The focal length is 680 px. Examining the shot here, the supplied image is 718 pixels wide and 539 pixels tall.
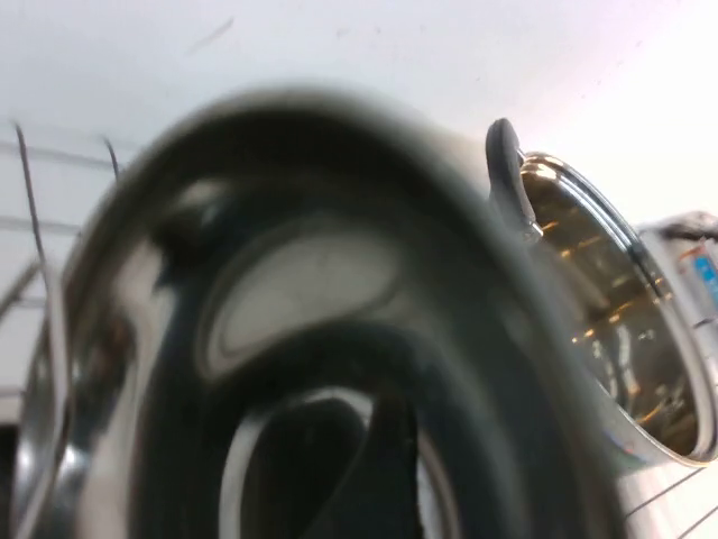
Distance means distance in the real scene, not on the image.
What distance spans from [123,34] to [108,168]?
0.078 meters

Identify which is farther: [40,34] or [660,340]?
[660,340]

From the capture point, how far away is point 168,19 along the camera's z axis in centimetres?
36.3

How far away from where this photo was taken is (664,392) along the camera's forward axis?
18.31 inches

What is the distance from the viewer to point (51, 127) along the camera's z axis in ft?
1.269

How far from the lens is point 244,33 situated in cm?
38.7

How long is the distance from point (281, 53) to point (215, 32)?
42mm

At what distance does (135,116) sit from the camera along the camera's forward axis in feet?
1.403

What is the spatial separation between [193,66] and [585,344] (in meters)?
0.337

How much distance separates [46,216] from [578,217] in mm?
358

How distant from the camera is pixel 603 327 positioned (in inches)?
20.24

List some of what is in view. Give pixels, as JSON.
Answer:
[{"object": "lid", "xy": [281, 282]}]

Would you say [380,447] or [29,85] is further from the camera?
[29,85]

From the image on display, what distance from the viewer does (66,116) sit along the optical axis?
0.396 metres

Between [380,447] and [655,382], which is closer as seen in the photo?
[380,447]

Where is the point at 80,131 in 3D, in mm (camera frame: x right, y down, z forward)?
(-160, -85, 399)

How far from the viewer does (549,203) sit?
0.500 meters

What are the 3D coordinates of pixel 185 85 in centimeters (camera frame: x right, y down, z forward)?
(-10.2, -11.6, 41.1)
